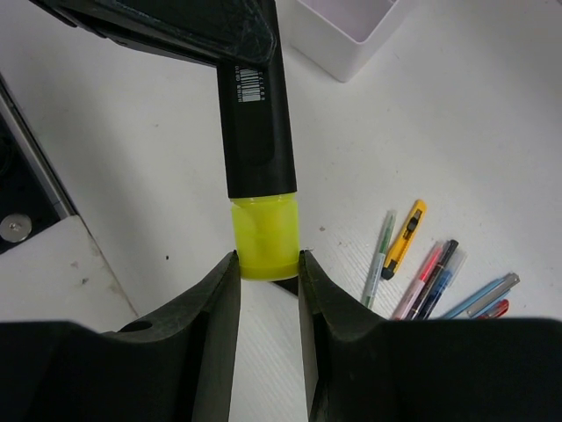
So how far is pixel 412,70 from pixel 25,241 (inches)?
They're about 19.1 in apart.
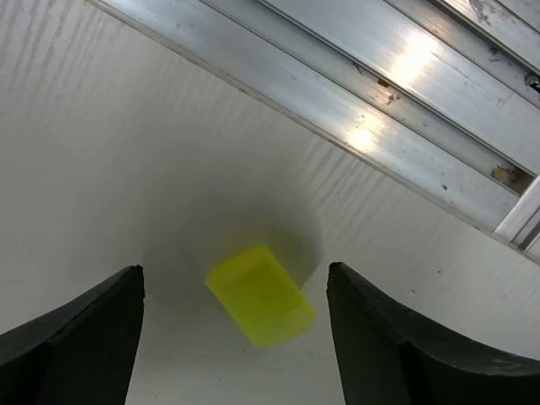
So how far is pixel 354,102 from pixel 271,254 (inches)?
They're about 2.4 in apart.
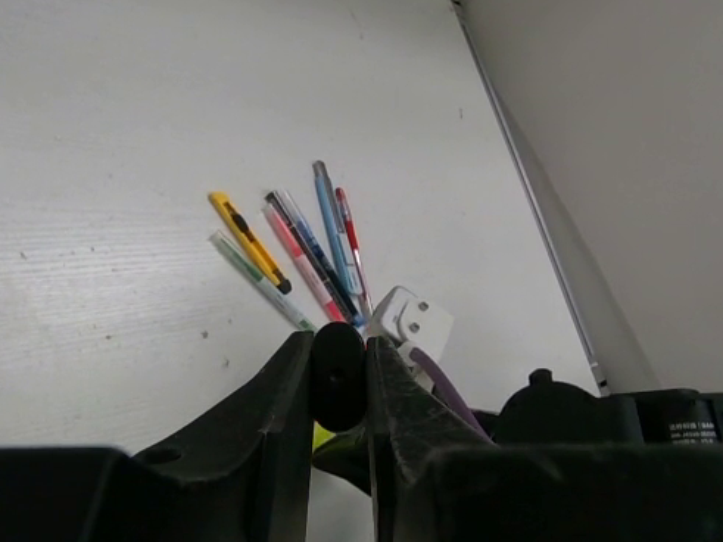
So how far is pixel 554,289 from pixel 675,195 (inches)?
They're about 8.4 in apart.
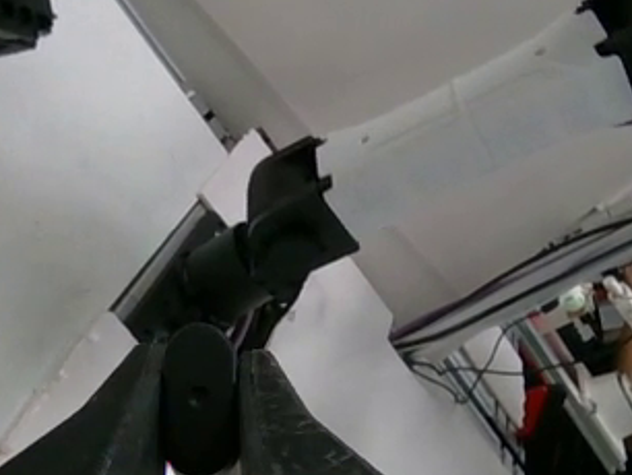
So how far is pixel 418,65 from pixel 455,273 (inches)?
They're about 9.3 in apart.
